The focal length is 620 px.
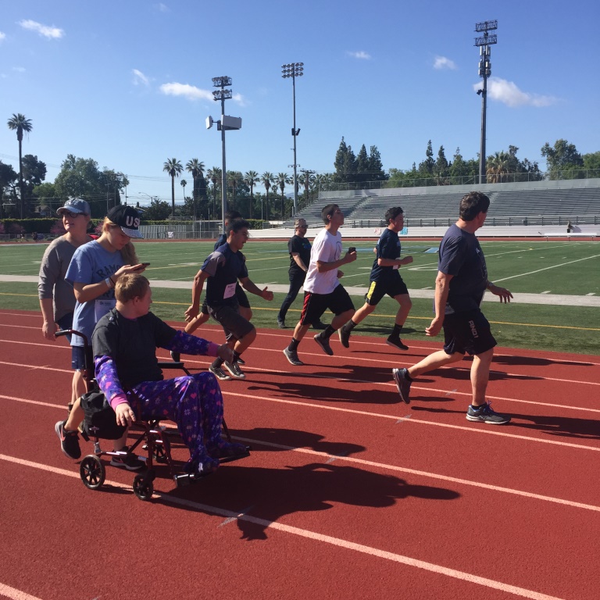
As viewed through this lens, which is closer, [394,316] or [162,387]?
[162,387]

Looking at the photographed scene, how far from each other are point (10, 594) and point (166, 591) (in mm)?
797

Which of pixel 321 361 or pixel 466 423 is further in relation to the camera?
pixel 321 361

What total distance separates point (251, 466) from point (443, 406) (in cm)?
233

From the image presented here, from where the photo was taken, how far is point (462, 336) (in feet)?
18.7

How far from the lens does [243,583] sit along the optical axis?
3193 mm

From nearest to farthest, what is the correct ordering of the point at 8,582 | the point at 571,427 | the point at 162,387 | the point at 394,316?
the point at 8,582 < the point at 162,387 < the point at 571,427 < the point at 394,316

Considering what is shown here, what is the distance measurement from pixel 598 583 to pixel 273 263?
25148 mm

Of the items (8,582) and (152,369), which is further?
(152,369)

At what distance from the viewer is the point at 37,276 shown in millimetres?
23078

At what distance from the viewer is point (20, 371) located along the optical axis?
26.3ft

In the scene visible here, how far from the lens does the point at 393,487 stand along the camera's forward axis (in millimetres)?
4344

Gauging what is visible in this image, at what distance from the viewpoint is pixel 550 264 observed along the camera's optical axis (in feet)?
82.0

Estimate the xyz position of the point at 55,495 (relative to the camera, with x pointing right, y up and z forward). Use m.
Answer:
(-1.70, -1.36, 4.31)

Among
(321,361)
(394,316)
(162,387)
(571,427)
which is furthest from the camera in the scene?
(394,316)

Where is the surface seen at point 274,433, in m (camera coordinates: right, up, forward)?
(-0.23, -1.20, 5.57)

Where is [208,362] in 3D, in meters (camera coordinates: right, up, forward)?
(-1.26, -0.86, 8.53)

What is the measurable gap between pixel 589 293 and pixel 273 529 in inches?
553

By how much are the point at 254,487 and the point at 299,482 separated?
0.33m

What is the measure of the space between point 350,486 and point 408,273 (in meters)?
17.7

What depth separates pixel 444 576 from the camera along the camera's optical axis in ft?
10.6

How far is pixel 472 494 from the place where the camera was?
4207mm

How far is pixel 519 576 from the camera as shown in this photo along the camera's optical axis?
3.22 metres
